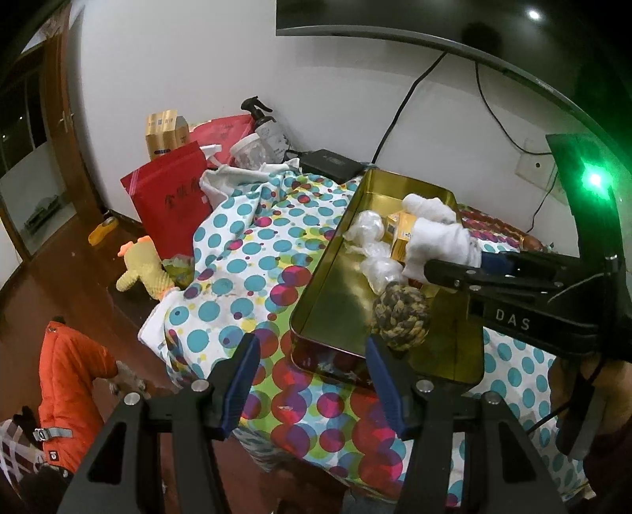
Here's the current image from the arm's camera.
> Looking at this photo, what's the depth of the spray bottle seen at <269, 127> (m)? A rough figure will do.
about 0.46 m
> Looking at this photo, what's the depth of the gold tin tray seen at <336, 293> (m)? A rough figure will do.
about 0.25 m
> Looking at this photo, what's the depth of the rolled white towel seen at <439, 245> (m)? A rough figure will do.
about 0.16 m
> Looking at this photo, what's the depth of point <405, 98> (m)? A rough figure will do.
about 0.34 m
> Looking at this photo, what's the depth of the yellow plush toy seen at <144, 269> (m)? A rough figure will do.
about 0.39 m
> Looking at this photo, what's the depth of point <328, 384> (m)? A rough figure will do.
about 0.19 m
